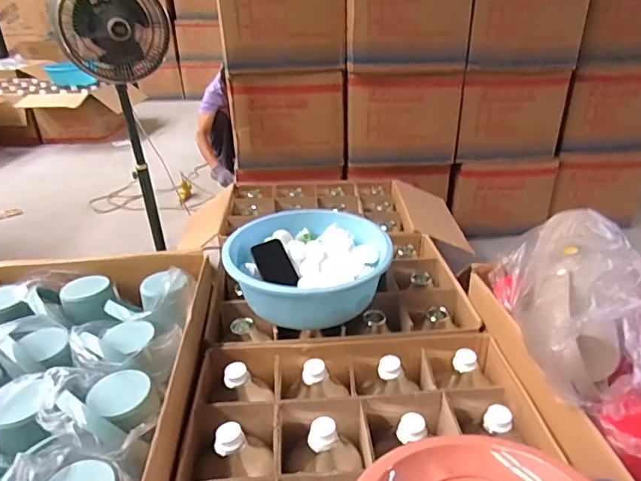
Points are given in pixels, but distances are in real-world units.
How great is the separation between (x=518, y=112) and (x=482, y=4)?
0.407 m

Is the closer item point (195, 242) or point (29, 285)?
point (29, 285)

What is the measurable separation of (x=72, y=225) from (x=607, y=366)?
7.102 ft

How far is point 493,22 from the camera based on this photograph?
1579 millimetres

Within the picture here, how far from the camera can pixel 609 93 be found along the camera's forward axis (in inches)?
67.52

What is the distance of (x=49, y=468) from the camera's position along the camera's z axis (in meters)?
0.648

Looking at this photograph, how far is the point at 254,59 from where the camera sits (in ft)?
5.275

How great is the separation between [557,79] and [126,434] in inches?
68.45

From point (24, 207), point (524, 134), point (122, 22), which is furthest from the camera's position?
point (24, 207)

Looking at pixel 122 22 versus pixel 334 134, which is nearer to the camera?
pixel 122 22

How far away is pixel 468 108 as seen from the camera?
67.16 inches

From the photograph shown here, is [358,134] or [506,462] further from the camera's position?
[358,134]

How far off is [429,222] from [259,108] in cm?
72.1

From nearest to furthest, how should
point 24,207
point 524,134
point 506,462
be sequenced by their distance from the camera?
1. point 506,462
2. point 524,134
3. point 24,207

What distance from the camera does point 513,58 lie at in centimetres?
165.6

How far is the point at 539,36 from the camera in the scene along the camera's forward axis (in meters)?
1.618

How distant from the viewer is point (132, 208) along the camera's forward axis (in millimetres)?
2318

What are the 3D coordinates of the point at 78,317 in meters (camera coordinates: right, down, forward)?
(-0.494, 0.157, 1.008)

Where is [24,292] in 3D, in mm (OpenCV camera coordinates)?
(-610, 108, 1024)

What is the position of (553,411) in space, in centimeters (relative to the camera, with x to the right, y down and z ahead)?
(37.7, 27.6, 75.2)

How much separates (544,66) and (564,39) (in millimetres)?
108

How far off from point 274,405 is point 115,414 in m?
0.247

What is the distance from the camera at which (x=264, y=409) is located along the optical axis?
2.738 ft
